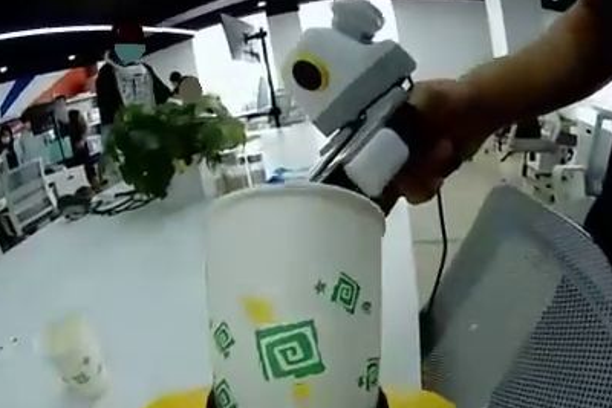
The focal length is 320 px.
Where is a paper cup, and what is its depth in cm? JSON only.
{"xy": [292, 248], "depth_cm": 9.1}
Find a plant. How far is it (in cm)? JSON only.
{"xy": [153, 144], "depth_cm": 67.2}
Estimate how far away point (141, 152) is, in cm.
67.6
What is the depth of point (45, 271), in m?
0.599
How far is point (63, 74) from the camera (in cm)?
446.0
